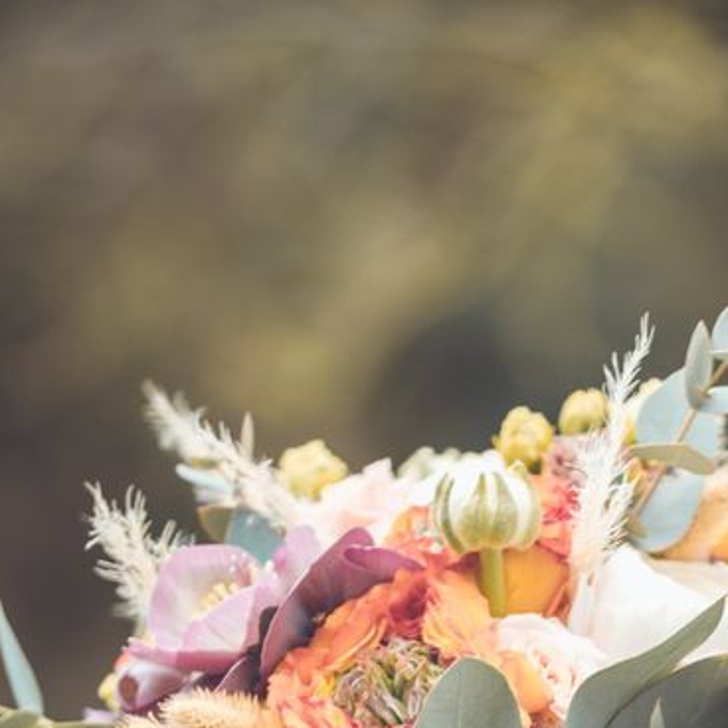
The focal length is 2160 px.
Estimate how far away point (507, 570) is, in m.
0.56
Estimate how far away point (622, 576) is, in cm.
55.5
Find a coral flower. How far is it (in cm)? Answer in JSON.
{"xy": [382, 683], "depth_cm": 52.5}
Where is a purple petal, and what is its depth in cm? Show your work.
Position in the image: (329, 592)
Endpoints: (262, 651), (388, 548)
Size in pixels = √((388 - 262)² + (651 - 548)²) = 163 px
Actual size ≈ 4.1 cm
Distance from the camera = focal length × actual size / size in pixels = 2160 × 4.1 / 163 = 54.3 cm
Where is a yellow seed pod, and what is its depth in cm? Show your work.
Position in the image: (487, 507)
Endpoints: (432, 503), (541, 511)
Size in pixels = √((541 - 432)² + (511 - 503)²) = 109 px
Actual size ≈ 2.7 cm
Distance from the camera = focal length × actual size / size in pixels = 2160 × 2.7 / 109 = 53.5 cm
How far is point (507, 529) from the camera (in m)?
0.53
